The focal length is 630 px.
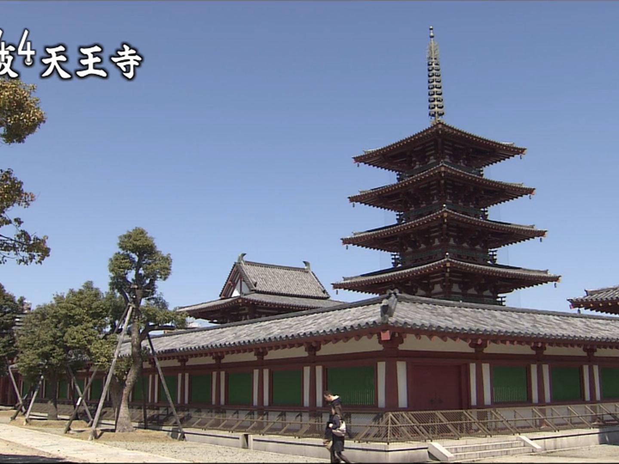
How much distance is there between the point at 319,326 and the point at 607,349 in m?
12.5

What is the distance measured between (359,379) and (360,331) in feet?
9.36

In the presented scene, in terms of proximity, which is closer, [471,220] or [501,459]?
[501,459]

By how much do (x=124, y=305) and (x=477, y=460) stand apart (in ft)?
58.9

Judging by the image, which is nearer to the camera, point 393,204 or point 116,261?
point 116,261

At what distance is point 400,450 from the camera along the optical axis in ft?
55.6

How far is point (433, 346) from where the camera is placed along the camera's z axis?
64.9ft

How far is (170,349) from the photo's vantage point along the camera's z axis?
28.3 m

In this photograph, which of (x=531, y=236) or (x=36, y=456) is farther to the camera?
(x=531, y=236)

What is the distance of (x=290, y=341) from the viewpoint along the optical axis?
20.4m

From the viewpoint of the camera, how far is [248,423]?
2386cm

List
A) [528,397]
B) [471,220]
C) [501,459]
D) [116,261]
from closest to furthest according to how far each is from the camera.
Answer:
[501,459] → [528,397] → [116,261] → [471,220]

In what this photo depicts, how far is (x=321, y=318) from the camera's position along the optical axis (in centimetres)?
2286

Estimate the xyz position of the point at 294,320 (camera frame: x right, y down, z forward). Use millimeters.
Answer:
(-584, 3499, 24781)

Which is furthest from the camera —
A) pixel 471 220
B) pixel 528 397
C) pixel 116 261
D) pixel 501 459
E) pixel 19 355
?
pixel 19 355

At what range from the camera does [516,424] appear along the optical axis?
2111 cm

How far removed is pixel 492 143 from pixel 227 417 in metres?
19.9

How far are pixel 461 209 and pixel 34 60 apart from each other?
74.7ft

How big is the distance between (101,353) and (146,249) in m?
4.78

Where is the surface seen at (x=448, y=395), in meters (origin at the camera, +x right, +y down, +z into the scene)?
(4.48, 5.26, 20.27)

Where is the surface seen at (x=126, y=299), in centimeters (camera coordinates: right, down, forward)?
(-785, 289, 2700)

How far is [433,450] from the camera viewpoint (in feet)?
56.6

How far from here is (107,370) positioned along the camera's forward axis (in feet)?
91.1
